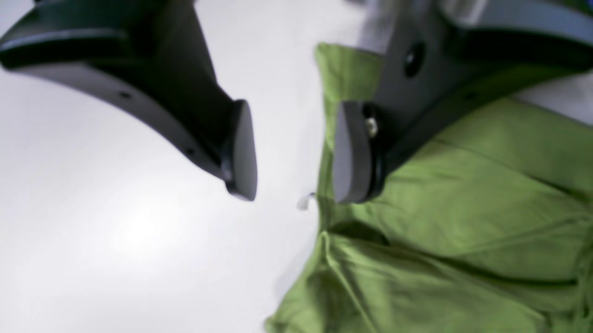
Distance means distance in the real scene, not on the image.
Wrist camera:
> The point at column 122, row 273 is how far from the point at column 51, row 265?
About 6.4 cm
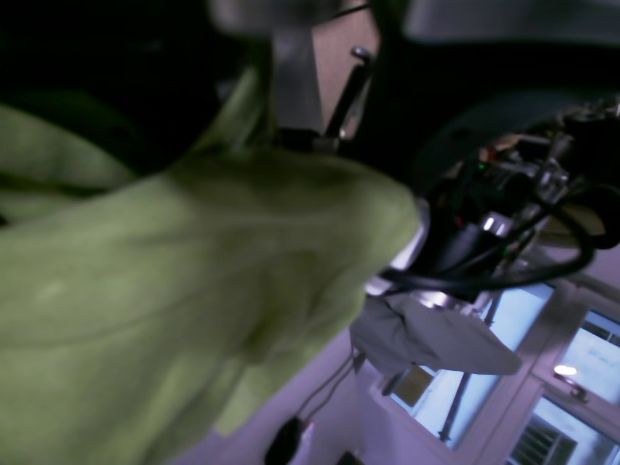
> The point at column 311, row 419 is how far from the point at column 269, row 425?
About 16.7 cm
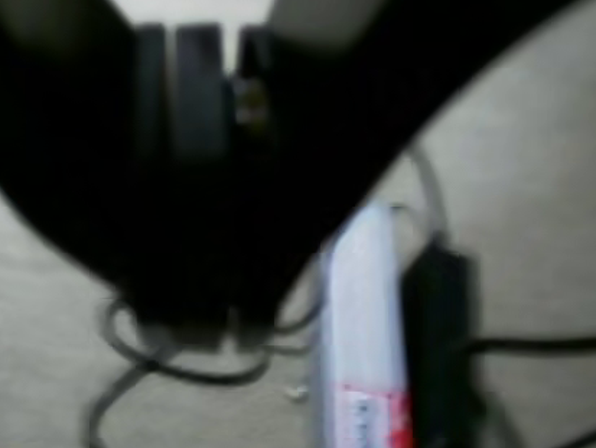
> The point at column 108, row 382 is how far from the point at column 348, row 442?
About 19.1 cm
